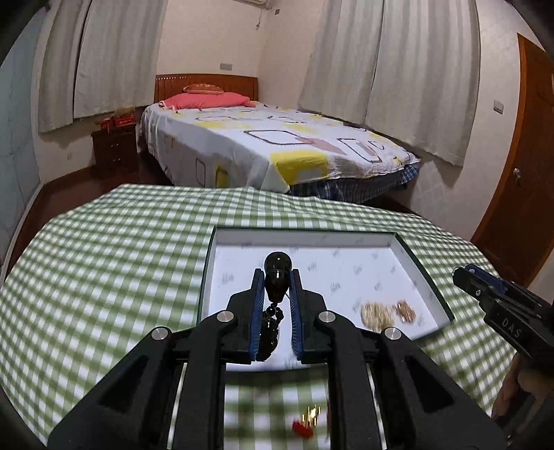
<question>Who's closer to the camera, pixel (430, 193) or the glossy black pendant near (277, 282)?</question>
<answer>glossy black pendant near (277, 282)</answer>
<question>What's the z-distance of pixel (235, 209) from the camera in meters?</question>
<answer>0.412</answer>
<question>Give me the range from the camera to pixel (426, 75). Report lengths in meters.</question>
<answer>0.972</answer>
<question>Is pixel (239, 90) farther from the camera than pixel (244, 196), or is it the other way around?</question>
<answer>pixel (239, 90)</answer>
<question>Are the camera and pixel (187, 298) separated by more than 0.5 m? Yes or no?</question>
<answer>No</answer>
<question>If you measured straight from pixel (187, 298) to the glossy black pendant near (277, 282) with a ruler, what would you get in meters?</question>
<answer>0.179</answer>
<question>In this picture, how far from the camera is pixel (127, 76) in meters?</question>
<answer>1.330</answer>
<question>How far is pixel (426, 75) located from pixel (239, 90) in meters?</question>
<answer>2.150</answer>
